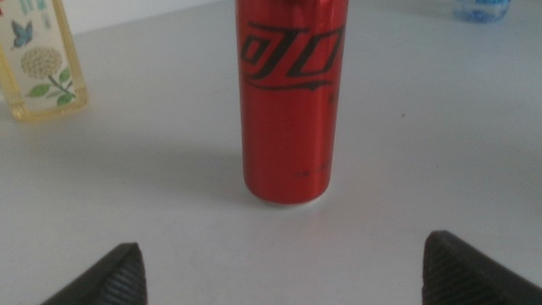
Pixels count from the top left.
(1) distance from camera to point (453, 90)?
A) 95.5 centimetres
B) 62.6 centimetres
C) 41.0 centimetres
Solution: C) 41.0 centimetres
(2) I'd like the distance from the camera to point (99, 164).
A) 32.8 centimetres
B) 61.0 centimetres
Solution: A) 32.8 centimetres
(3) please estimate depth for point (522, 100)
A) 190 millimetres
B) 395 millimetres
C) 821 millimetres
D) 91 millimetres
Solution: B) 395 millimetres
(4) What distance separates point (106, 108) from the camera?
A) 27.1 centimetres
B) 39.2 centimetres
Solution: B) 39.2 centimetres
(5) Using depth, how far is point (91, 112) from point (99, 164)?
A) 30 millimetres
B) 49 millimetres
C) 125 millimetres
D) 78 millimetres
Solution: D) 78 millimetres
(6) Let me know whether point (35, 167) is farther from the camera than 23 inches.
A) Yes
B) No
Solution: B) No
